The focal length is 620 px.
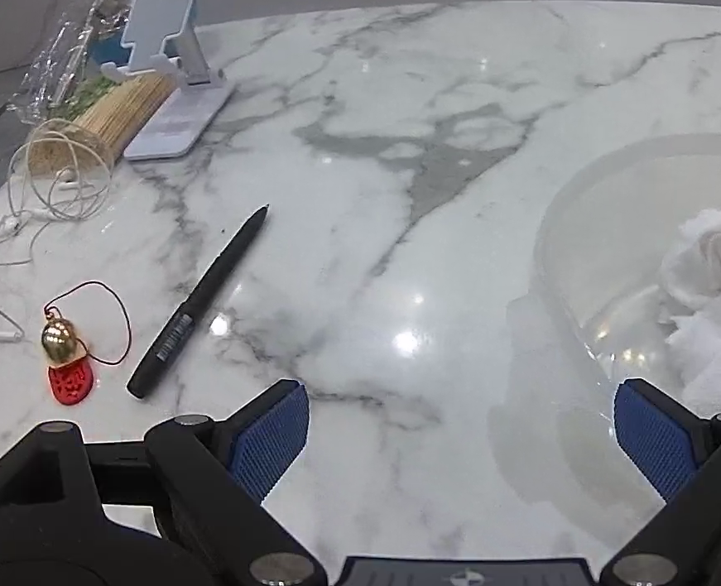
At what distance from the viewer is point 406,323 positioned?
29.9cm

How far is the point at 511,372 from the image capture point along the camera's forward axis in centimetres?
26.7

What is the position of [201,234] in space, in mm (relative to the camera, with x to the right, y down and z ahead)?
(-100, -35, 378)

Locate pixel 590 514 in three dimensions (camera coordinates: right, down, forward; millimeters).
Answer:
(85, 87, 216)

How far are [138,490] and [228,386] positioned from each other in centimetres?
19.8

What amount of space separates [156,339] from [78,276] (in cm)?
10.8

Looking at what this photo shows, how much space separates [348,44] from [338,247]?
26.6cm

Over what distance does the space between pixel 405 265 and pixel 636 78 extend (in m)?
0.245

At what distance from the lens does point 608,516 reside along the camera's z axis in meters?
0.213

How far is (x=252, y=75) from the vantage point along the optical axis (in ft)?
1.700

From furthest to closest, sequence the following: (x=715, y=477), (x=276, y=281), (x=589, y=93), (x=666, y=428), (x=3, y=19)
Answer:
(x=3, y=19) > (x=589, y=93) > (x=276, y=281) > (x=666, y=428) > (x=715, y=477)

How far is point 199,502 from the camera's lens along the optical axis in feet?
0.267

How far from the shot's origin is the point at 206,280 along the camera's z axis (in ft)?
1.102

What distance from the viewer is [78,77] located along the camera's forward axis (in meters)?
0.471

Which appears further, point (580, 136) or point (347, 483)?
point (580, 136)

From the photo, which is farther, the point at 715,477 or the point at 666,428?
the point at 666,428

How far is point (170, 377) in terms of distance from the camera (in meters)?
0.306

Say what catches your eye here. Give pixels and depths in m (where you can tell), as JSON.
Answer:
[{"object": "black pen", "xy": [198, 303], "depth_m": 0.326}, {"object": "bowl", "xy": [617, 258], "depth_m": 0.291}, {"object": "red cord", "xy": [63, 347]}, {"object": "white phone stand", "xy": [170, 65], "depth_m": 0.411}]
